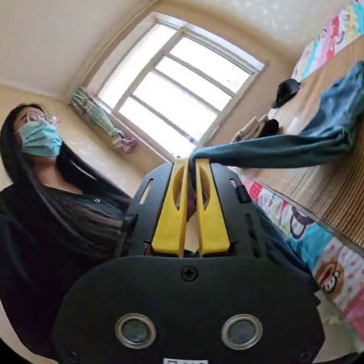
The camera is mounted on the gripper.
Prompt: Which of the spot at pixel <200, 41> and the spot at pixel <232, 242> is the camera farther from?
Response: The spot at pixel <200, 41>

Prompt: Any idea how far the spot at pixel <169, 196> is from the spot at pixel <271, 45>? Round it.
Response: Approximately 217 cm

Prompt: From where this photo was taken, how far away is the spot at pixel <119, 113>? Round it.
Response: Approximately 190 cm

Prompt: is the spot at pixel <124, 61> more distant from the lens than the spot at pixel <271, 213>
Answer yes or no.
Response: Yes

